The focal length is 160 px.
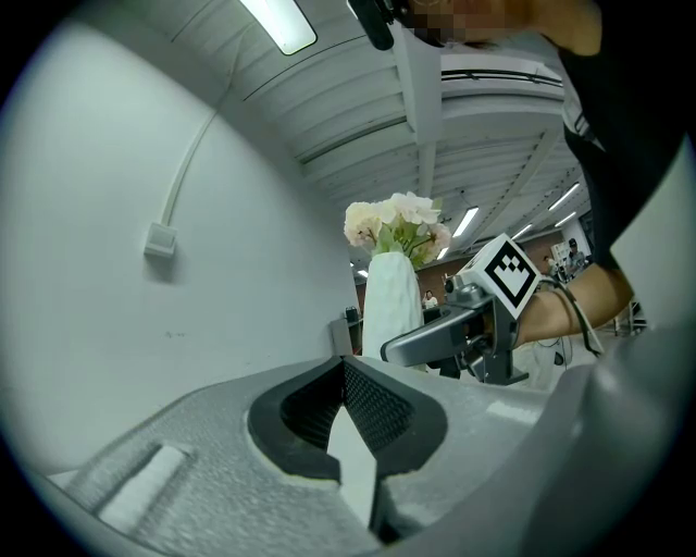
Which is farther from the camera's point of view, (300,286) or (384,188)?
(384,188)

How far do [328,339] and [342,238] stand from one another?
1461mm

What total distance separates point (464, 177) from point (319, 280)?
284.2 cm

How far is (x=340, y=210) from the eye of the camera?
253.2 cm

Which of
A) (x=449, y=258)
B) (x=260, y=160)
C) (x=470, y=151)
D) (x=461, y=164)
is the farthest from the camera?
(x=449, y=258)

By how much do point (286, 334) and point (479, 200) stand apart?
13.541 feet

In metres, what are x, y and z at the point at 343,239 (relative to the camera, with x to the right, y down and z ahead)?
(-0.051, -0.524, 2.272)

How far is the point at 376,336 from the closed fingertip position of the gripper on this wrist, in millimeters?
52

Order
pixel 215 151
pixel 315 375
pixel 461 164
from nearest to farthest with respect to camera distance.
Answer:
pixel 315 375, pixel 215 151, pixel 461 164

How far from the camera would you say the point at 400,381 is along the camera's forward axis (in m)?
0.07

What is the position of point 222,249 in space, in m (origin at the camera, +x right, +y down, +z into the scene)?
(-0.499, -0.110, 0.563)

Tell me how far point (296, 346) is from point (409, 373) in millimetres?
891

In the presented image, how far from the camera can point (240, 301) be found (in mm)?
600

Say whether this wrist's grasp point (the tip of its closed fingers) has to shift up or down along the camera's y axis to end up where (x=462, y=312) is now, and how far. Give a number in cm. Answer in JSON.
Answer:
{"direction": "up", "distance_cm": 2.1}

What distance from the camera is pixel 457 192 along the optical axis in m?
2.46

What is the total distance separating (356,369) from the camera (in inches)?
3.43

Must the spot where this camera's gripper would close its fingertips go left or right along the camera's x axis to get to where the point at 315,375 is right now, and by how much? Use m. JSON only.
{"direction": "left", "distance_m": 0.025}

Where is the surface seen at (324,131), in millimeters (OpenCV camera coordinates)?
(-203, -1347, 1211)

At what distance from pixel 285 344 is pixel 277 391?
0.82 m

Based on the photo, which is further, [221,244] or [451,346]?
[221,244]

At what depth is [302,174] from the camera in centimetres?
149.9

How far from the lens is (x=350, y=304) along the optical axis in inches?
74.22

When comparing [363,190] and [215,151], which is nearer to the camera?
[215,151]

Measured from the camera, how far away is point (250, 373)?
1.752 ft

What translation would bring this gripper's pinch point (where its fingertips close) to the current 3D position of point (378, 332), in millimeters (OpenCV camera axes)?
(24, 1, 46)

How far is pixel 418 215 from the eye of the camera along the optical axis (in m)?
0.17

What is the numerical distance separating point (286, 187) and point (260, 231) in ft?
1.85
